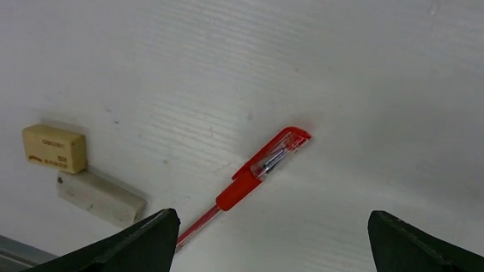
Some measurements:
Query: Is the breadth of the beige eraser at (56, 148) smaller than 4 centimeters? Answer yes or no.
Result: Yes
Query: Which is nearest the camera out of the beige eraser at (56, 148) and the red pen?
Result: The red pen
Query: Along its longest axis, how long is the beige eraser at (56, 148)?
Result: 3.7 centimeters
